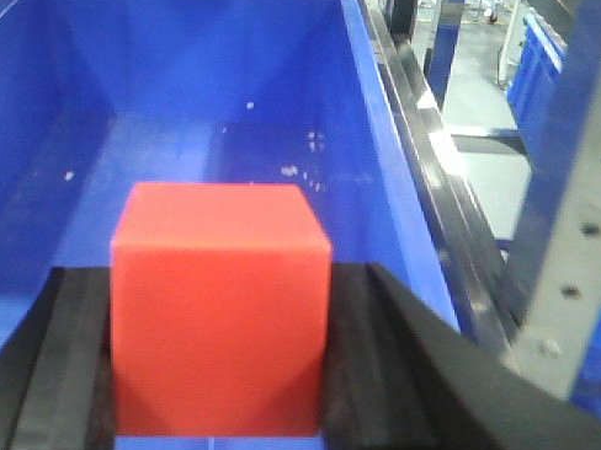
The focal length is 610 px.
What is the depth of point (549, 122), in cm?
39.8
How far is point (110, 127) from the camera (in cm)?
71.4
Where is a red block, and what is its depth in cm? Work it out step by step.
Position in the image: (221, 304)
Endpoints: (111, 310), (328, 310)
Size in the image = 328 - 111 = 217 px
True size ≈ 3.4 cm
Distance = focal length × true size / size in the image = 610 × 3.4 / 217 = 9.6 cm
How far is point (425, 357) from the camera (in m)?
0.085
